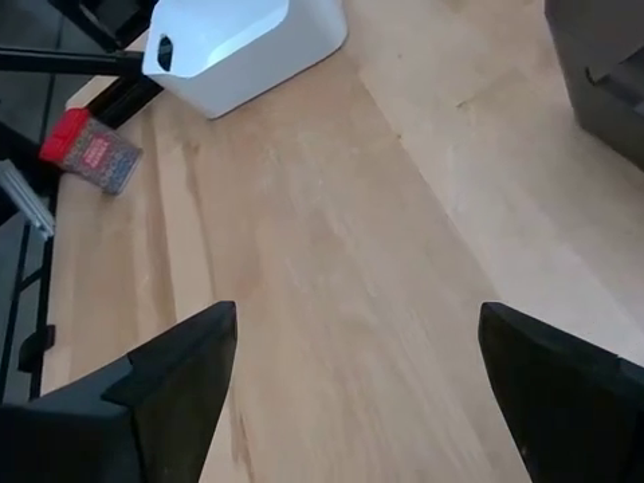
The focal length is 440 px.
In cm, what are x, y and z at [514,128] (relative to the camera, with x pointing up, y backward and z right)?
(7.4, -28.6, 12.6)

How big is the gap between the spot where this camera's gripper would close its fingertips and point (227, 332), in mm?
33

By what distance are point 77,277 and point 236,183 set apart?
22.8 cm

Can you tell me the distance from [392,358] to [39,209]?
52.2cm

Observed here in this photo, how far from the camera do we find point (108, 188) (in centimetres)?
49.9

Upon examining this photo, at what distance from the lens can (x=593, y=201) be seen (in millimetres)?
243

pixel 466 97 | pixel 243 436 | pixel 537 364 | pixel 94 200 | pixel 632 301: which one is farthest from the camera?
pixel 94 200

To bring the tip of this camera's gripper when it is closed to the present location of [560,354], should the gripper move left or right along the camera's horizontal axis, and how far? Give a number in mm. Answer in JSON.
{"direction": "right", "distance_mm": 32}

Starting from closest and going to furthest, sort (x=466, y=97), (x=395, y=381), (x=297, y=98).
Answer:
(x=395, y=381) → (x=466, y=97) → (x=297, y=98)

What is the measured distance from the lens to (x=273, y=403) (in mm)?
290

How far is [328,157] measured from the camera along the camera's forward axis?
0.36m

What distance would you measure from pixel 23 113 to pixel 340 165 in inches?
156.31

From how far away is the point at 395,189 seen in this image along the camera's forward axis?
0.31 metres

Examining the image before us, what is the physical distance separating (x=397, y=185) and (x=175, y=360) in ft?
0.86

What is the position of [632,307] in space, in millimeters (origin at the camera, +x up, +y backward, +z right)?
(-33, -213, 152)

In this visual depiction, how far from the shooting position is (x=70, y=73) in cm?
51.4

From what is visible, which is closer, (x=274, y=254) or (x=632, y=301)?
(x=632, y=301)

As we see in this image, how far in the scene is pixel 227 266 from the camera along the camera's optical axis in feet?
1.20

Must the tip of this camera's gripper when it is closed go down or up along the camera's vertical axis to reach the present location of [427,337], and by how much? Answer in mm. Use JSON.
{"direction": "down", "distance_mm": 38}

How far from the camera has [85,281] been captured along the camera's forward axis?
0.47 meters

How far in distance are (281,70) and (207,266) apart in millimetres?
202

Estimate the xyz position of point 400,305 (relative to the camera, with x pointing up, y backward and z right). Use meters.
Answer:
(-0.040, -0.274, 0.049)

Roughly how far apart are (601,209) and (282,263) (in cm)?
21.2

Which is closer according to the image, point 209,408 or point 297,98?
point 209,408

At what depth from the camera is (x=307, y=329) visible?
0.30m

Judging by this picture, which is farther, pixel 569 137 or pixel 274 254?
pixel 274 254

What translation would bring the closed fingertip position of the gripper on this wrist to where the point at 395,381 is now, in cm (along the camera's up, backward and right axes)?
(-6.3, -14.6, 3.4)
